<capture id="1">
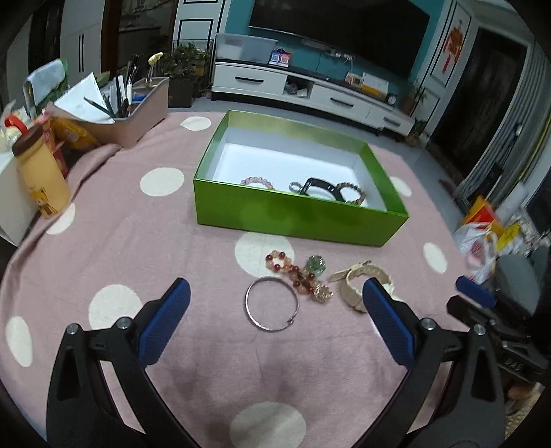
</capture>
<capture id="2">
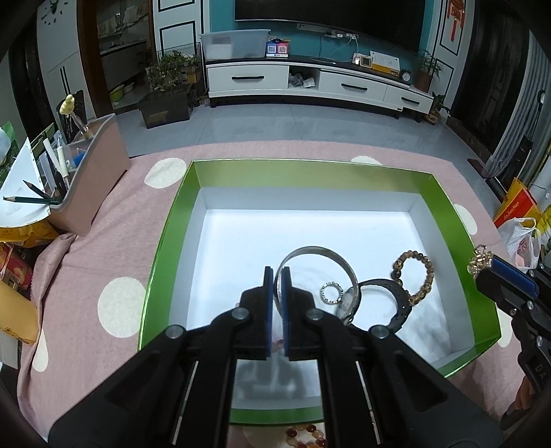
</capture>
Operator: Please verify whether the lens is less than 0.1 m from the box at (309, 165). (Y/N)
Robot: N
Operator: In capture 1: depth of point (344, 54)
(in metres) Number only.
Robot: 1.504
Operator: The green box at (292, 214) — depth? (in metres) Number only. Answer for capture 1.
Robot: 0.244
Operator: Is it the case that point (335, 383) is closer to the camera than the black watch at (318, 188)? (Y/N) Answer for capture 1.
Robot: Y
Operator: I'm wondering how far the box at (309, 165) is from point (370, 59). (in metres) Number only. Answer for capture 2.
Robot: 1.985
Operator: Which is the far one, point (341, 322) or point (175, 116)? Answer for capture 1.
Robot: point (175, 116)
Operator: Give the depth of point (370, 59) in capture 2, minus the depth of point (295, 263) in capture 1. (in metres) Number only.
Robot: 1.106
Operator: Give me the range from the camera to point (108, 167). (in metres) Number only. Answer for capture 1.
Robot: 0.284
